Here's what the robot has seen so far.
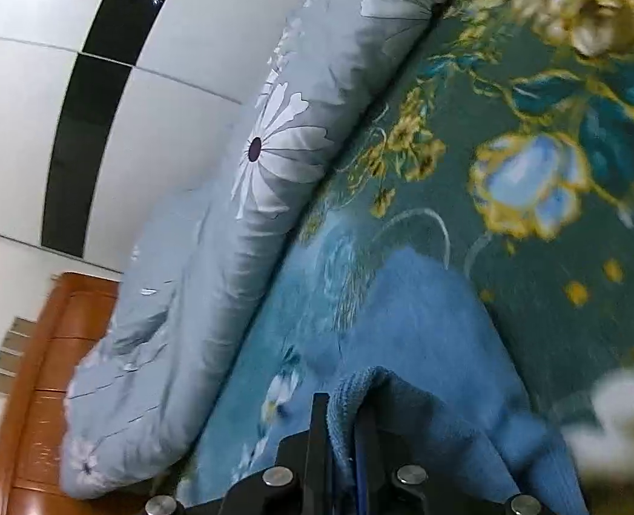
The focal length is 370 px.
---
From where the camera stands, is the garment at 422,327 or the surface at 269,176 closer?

The garment at 422,327.

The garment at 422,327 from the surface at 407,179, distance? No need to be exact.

Approx. 154 millimeters.

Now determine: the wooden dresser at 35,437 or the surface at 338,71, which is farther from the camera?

The wooden dresser at 35,437.

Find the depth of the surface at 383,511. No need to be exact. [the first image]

Approx. 64 millimeters.

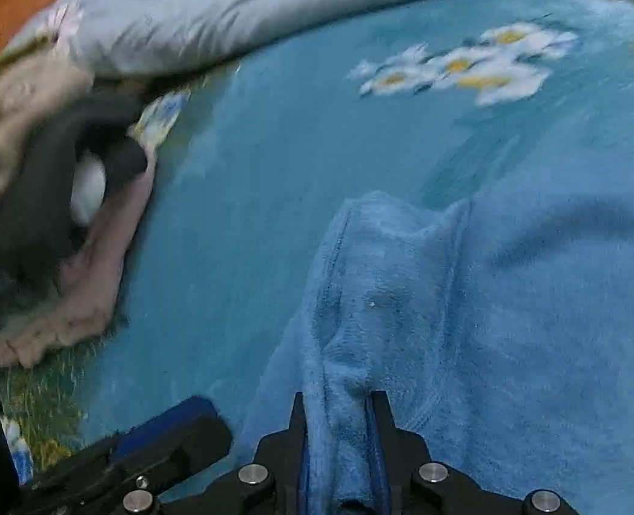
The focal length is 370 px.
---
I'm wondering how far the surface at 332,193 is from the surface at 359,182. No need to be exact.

Approx. 21 millimeters.

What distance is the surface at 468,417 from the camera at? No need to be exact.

Approx. 132 millimeters.

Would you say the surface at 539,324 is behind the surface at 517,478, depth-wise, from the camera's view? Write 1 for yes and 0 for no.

1

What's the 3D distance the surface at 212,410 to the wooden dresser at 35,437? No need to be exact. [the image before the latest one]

Approx. 842 millimeters.

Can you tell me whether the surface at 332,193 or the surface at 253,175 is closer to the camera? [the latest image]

The surface at 332,193.

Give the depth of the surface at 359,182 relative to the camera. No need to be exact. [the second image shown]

Approx. 255 millimeters.

